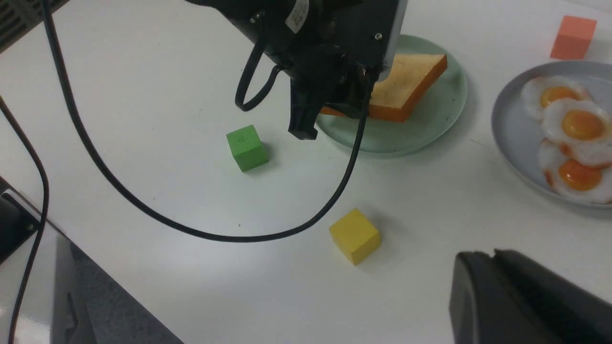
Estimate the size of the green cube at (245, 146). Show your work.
True size ≈ 4.8 cm
Edges: (238, 130), (255, 167)
Size in pixels = √((255 − 238)² + (167 − 130)²) = 41 px
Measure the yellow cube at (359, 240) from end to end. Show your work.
True size ≈ 4.4 cm
Edges: (341, 219), (370, 253)
Size in pixels = √((370 − 341)² + (253 − 219)²) = 45 px
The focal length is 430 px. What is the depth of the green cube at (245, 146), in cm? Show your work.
Depth = focal length × true size ÷ size in pixels = 430 × 4.8 ÷ 41 = 50.3 cm
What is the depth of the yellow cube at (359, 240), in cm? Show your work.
Depth = focal length × true size ÷ size in pixels = 430 × 4.4 ÷ 45 = 42.0 cm
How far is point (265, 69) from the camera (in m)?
0.602
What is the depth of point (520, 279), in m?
0.094
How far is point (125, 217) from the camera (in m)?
0.515
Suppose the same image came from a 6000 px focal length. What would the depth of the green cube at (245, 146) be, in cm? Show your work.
Depth = focal length × true size ÷ size in pixels = 6000 × 4.8 ÷ 41 = 702.4 cm
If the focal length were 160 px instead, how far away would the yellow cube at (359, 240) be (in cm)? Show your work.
Depth = focal length × true size ÷ size in pixels = 160 × 4.4 ÷ 45 = 15.6 cm
